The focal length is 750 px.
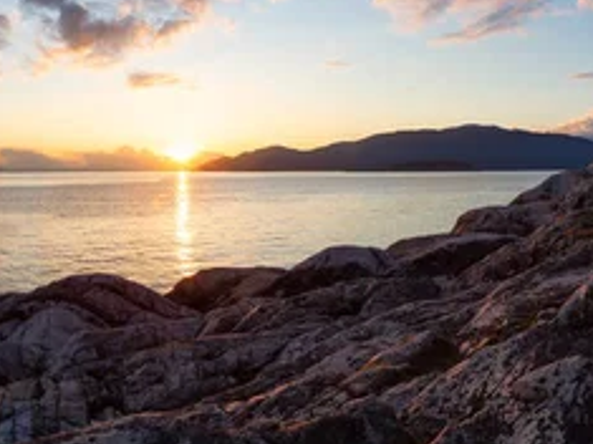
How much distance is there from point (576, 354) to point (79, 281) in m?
29.7

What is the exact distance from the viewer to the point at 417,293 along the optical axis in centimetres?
2639

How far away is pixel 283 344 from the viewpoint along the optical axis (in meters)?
22.0

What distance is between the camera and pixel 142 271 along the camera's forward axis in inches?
2851

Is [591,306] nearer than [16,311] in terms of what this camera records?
Yes

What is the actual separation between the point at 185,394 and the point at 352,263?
20.0m

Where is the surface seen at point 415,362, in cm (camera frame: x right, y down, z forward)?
(210, 253, 1420)

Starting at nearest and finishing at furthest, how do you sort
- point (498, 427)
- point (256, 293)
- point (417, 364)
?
point (498, 427), point (417, 364), point (256, 293)

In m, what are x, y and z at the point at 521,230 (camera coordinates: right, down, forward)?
(12.62, 0.41, 44.81)

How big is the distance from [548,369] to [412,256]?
27.7 metres

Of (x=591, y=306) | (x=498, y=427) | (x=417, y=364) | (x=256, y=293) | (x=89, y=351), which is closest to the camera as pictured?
(x=498, y=427)

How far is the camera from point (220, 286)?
45.9 meters

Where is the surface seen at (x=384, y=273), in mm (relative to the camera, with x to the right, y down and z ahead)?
(4123, 2448, 37260)

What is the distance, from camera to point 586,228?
23730mm

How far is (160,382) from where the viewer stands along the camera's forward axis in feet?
68.6

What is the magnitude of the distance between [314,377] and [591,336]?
5717 mm

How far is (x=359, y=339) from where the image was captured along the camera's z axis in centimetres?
1892

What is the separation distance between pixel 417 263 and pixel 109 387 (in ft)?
61.4

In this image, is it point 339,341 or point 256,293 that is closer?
point 339,341

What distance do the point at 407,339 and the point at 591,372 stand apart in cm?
593

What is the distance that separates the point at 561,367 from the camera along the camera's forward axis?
10.7 meters

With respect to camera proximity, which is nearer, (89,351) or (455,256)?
(89,351)

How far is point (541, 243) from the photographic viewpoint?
24735 mm
